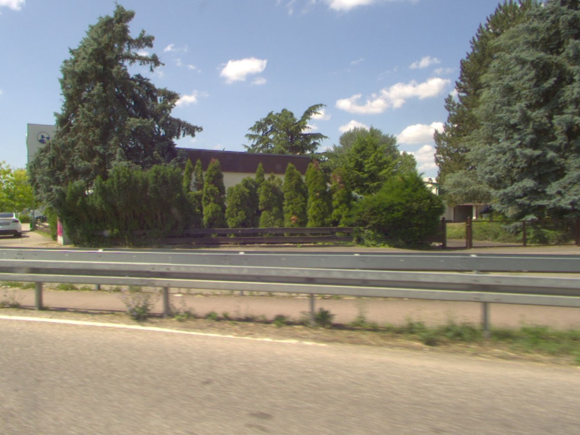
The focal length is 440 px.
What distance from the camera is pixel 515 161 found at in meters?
21.2

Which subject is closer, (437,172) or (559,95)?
(559,95)

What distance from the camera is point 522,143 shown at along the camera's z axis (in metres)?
20.9

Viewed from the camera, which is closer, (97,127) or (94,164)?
(94,164)

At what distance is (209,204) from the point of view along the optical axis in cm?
1639

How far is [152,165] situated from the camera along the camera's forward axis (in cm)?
1756

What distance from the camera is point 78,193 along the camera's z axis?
1543cm

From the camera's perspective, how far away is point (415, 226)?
16447 millimetres

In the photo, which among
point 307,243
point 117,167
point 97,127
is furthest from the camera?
point 97,127

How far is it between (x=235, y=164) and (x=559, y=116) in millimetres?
15224

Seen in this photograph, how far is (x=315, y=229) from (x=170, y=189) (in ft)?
17.5

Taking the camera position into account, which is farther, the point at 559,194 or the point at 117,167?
the point at 559,194

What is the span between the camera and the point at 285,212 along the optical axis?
16.6 meters

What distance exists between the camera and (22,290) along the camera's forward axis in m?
7.46

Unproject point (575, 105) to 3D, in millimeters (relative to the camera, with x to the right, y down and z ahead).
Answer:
(12107, -4602, 20164)

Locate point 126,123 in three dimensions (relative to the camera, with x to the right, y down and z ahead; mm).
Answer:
(-6670, -3669, 17238)

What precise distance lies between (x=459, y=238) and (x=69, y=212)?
19.1m

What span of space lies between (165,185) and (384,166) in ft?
110

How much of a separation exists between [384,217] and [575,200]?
860 centimetres

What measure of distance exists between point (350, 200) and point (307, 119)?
24.7 metres

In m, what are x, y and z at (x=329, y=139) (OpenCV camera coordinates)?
(3.88, -7.61, 44.77)

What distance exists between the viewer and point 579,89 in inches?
764

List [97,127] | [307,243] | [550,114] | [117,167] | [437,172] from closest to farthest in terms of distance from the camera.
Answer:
[117,167] → [307,243] → [97,127] → [550,114] → [437,172]
